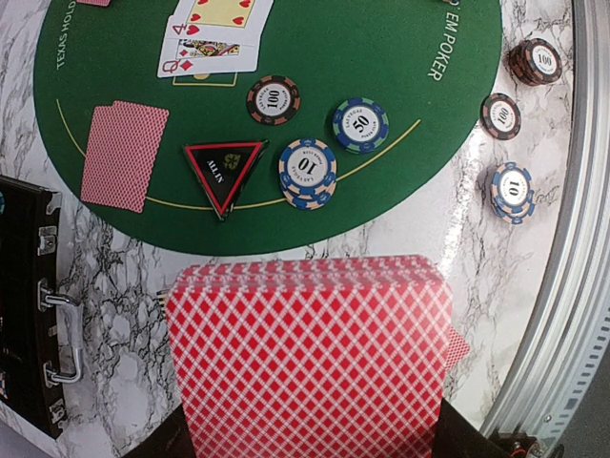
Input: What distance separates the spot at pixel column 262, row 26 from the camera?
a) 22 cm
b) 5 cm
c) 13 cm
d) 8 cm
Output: a
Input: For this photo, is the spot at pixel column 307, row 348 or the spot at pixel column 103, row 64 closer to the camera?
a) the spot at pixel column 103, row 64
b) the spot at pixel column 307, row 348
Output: b
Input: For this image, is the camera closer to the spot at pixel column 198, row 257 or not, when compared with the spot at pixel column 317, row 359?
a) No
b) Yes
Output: a
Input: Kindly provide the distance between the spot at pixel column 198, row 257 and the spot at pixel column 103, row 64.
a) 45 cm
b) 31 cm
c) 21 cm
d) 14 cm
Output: c
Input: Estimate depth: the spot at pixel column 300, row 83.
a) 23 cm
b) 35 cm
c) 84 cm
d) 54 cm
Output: a
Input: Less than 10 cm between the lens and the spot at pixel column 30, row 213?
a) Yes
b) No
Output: b
